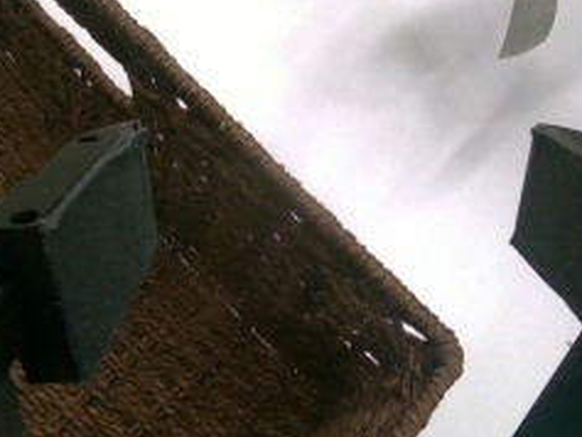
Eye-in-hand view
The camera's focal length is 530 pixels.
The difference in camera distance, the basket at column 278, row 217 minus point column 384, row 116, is -0.17 metres.
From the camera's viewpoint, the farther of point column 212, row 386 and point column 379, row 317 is point column 212, row 386.
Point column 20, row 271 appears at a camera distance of 0.08 metres.
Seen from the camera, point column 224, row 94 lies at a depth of 0.33 metres.
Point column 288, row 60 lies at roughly 0.35 metres from the camera.
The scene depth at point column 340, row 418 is 0.21 metres.
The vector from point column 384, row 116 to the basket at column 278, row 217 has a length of 0.19 metres.
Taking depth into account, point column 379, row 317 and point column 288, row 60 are 0.23 metres apart.
